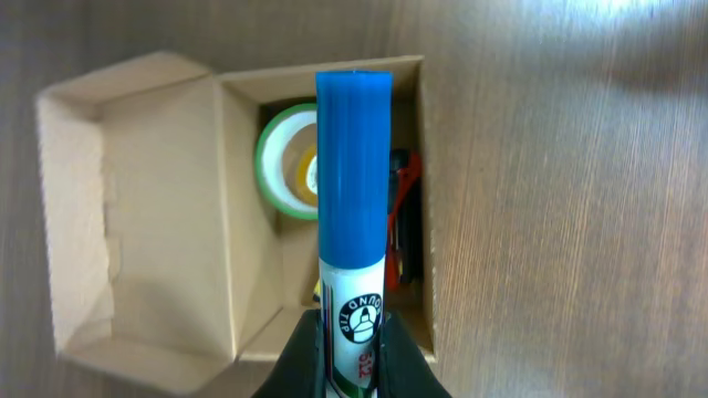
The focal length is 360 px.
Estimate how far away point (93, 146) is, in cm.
28.7
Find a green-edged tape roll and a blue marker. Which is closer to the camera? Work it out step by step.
Green-edged tape roll: at (295, 117), depth ≈ 29.7 cm
Blue marker: at (352, 92), depth ≈ 6.7 cm
Depths: 6.7 < 29.7
Closer: blue marker
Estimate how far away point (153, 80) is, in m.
0.26
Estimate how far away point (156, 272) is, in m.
0.27
